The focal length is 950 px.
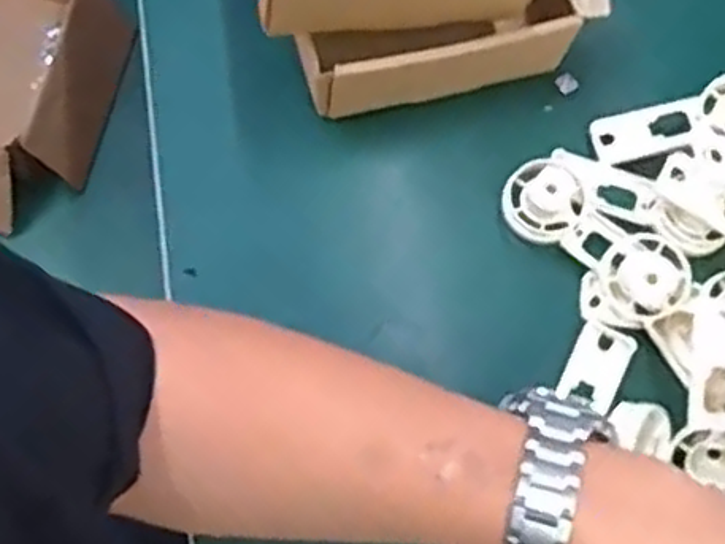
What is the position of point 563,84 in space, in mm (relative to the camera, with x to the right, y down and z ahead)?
(107, -101, 507)

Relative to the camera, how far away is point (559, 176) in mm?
456

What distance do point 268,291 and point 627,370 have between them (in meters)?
0.206

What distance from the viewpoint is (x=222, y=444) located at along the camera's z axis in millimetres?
361

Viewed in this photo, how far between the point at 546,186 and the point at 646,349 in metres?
0.090

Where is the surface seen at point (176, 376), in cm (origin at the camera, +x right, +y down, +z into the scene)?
(-7.2, 4.0, 36.8)

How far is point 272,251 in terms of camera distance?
0.551m

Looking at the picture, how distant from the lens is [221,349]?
378 millimetres

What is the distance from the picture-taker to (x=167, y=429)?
36.1 cm

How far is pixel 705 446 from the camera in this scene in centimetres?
45.0

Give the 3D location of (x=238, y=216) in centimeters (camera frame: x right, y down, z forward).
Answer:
(-7.3, -3.3, 54.8)

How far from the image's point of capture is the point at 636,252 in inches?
17.97

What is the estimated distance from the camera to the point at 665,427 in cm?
44.9

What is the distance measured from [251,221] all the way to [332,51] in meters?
0.130

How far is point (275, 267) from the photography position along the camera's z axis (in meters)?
0.553
